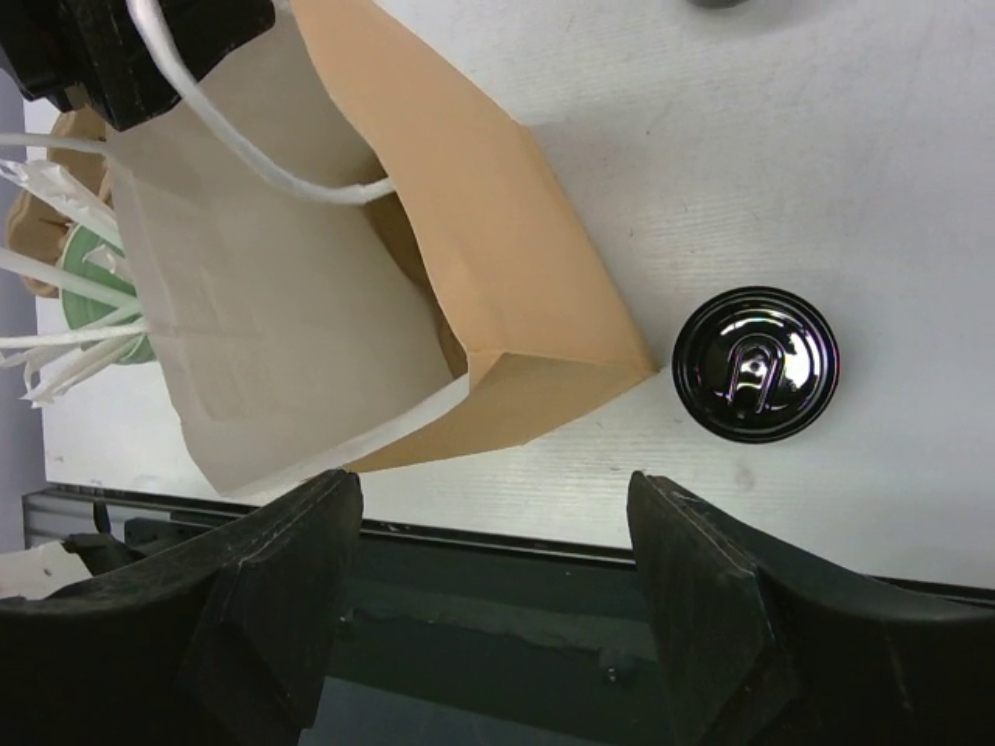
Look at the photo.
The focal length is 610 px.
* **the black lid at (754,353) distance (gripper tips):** 10.1 in
